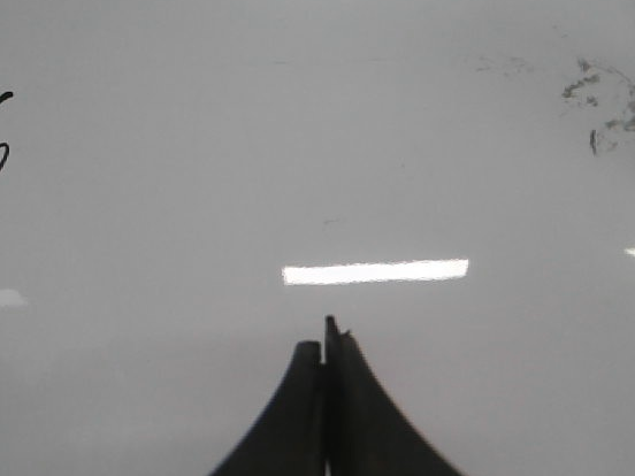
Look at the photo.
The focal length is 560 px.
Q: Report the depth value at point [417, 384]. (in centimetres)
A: About 31.9 cm
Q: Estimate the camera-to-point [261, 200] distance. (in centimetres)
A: About 33.5 cm
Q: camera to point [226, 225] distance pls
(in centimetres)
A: About 33.3 cm
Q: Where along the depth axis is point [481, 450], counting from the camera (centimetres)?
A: About 31.4 cm
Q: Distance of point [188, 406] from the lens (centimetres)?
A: About 32.1 cm
